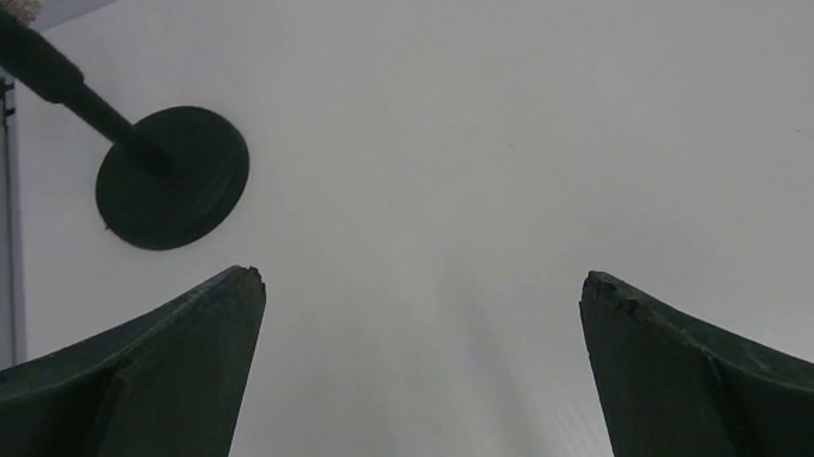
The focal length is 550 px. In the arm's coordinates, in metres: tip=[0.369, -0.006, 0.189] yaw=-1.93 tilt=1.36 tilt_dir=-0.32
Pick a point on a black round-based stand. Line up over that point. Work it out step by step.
Black round-based stand: pixel (172, 177)
Spot straight below the gripper: (479, 390)
Offset right in the picture ~ -0.201 m
Offset up in the picture ~ 0.141 m
Picture right, in the arm's axes = (cos(yaw), sin(yaw)) = (cos(-1.93), sin(-1.93)) = (-0.352, -0.936)
Picture up, in the arm's axes = (-sin(yaw), cos(yaw)) = (0.936, -0.352)
Move = offset right * picture right + offset up * picture up = -0.201 * (-0.352, -0.936) + 0.141 * (0.936, -0.352) = (0.203, 0.139) m
Target = tip + move = (0.369, -0.006) + (0.203, 0.139) = (0.572, 0.133) m
Distance to move = sqrt(0.203**2 + 0.139**2) = 0.246 m
Lined up before the move (within 0.02 m)? 0.246 >= 0.02, so no
